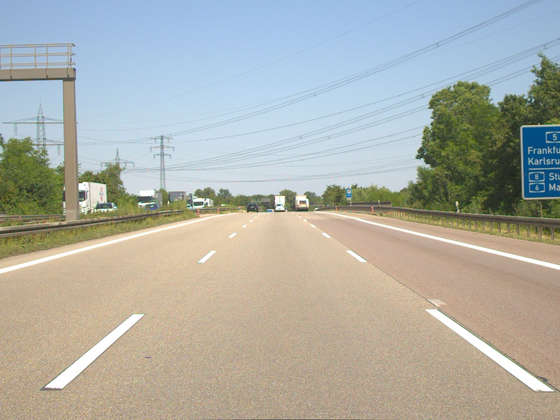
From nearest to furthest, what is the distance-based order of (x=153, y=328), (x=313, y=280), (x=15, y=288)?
1. (x=153, y=328)
2. (x=15, y=288)
3. (x=313, y=280)

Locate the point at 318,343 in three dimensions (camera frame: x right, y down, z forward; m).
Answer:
(0.40, 1.37, 12.35)

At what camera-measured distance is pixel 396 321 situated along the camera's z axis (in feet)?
47.3

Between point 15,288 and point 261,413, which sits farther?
point 15,288

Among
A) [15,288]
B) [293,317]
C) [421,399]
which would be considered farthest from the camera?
[15,288]

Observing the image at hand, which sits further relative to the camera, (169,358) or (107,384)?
(169,358)

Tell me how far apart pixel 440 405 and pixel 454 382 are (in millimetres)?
1124

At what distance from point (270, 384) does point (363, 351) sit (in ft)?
7.16

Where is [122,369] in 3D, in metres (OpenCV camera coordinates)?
(-1.36, 1.37, 10.40)

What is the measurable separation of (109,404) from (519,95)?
62507 mm

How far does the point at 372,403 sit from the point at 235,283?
39.6 ft

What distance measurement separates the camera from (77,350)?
38.4 feet

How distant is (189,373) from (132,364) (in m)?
0.75

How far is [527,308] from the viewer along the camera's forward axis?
1585cm

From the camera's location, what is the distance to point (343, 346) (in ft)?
39.6

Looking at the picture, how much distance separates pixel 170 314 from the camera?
15.3m

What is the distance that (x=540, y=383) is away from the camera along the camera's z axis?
9.67 meters

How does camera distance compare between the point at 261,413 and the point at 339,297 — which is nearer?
the point at 261,413

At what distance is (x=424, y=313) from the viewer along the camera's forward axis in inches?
605

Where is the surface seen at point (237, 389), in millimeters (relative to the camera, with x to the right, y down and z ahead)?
(-334, 1405, 9475)

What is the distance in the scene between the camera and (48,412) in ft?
27.6

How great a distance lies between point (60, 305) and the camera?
16.7 metres

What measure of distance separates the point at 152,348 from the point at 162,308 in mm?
4066
